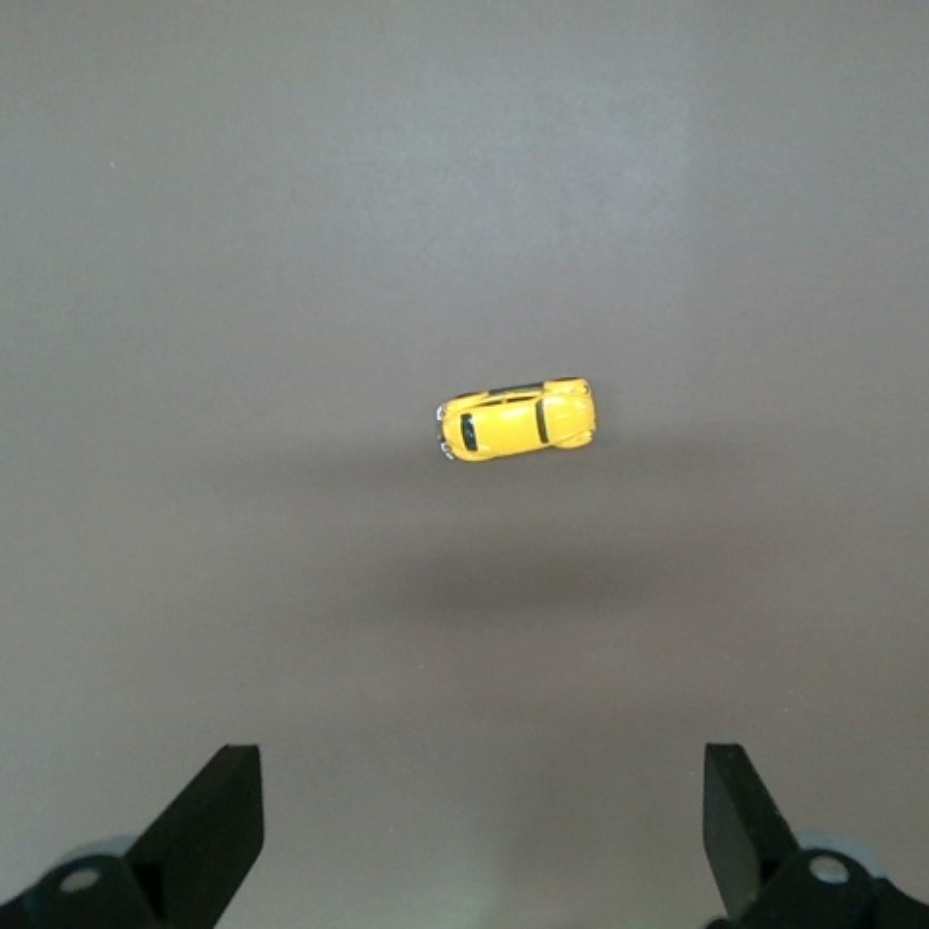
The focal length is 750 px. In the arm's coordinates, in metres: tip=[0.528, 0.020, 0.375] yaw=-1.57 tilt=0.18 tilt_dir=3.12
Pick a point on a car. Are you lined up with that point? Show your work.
Car: pixel (515, 420)
Where the gripper would land: (517, 425)
Gap right in the image ≈ -0.001 m
Gap up in the image ≈ 0.002 m
Image right, in the arm's axes = (cos(yaw), sin(yaw)) = (cos(-1.57), sin(-1.57)) = (0.001, -1.000)
Image up, in the arm's axes = (-sin(yaw), cos(yaw)) = (1.000, 0.001)
Move = gap right × image right + gap up × image up = -0.001 × (0.001, -1.000) + 0.002 × (1.000, 0.001) = (0.002, 0.001) m
New position = tip + move = (0.528, 0.020) + (0.002, 0.001) = (0.530, 0.021) m
Length of the move = √(0.002² + 0.001²) = 0.002 m
Lined up (within 0.02 m)? 0.002 < 0.02, so yes
